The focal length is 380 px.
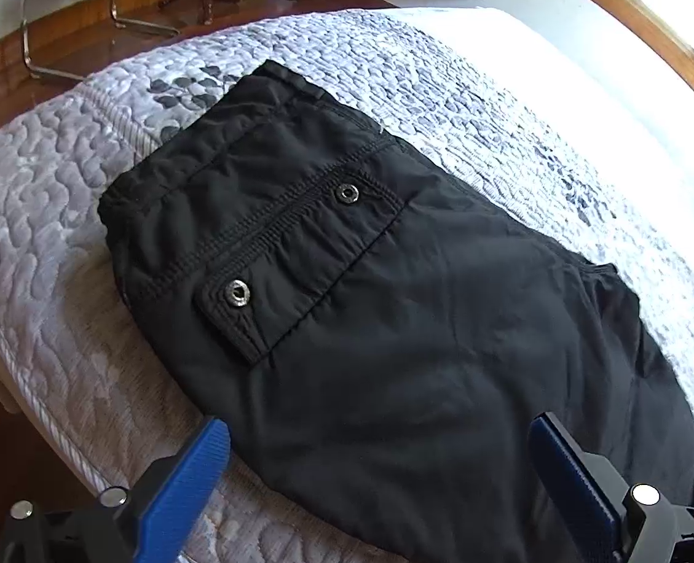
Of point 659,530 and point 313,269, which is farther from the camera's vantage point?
point 313,269

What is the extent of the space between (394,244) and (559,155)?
1.562 feet

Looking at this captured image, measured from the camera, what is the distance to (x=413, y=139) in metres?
0.352

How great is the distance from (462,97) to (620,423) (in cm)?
46.8

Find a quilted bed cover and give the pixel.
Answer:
(40, 234)

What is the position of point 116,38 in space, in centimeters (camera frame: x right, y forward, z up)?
(-109.6, 123.7, 114.7)

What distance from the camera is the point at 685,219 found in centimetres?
72.2

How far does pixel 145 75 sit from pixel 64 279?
0.217 metres

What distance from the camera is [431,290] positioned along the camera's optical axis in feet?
0.628

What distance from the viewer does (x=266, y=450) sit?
14.2 cm

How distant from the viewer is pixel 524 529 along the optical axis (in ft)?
0.485

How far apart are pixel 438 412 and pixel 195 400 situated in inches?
4.38

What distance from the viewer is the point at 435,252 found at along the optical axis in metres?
0.202

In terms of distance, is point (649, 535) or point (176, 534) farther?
point (176, 534)

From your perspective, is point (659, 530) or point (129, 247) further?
point (129, 247)

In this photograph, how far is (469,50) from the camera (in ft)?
2.251

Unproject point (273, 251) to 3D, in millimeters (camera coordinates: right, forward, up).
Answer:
(-36, 181, 15)

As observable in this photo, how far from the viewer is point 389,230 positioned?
0.201 m
